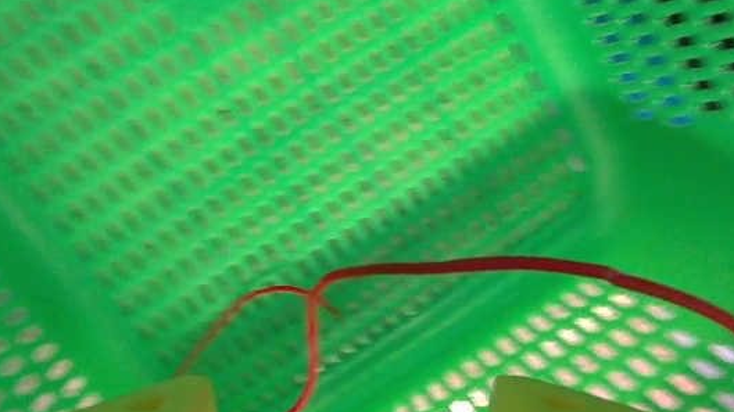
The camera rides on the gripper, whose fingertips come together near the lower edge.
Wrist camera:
- Which direction, left or right, aligns the end effector with the green basket seen at x=194, y=85?
= left
- Along the approach direction, how far must the gripper still advance to reach the green basket seen at x=194, y=85 in metres? Round it.
= 0.11
